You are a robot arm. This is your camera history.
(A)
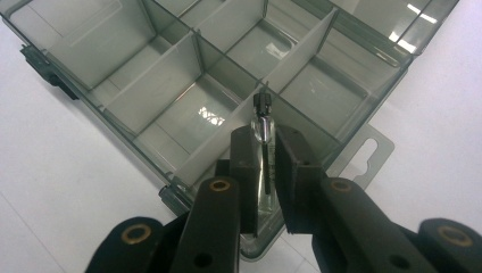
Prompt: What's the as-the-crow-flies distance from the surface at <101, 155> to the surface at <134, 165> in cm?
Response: 2.3 cm

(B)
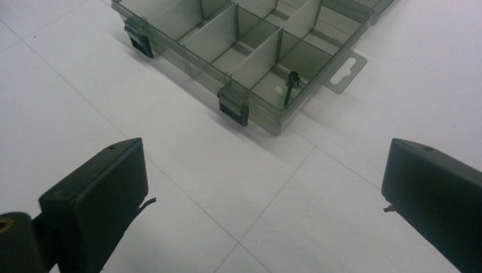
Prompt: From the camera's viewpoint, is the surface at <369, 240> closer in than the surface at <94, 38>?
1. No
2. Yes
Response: 2

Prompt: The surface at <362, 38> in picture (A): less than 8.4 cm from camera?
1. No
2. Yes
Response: 1

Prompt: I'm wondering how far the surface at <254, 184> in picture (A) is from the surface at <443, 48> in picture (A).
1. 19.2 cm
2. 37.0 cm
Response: 1

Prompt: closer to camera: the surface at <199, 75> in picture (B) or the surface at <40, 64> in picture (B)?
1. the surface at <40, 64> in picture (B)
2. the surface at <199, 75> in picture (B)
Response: 2

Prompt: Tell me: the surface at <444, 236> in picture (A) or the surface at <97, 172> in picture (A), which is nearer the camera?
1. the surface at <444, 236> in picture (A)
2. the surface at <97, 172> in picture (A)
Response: 1

